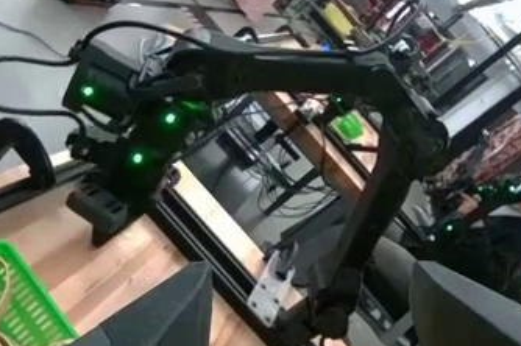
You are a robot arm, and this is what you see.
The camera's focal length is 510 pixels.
Going sideways, which direction moves the gripper away from the green basket at (35, 324): right or left?
Right
If the goal is to widen the gap to the green basket at (35, 324), should the gripper travel up or down in the image?
Up
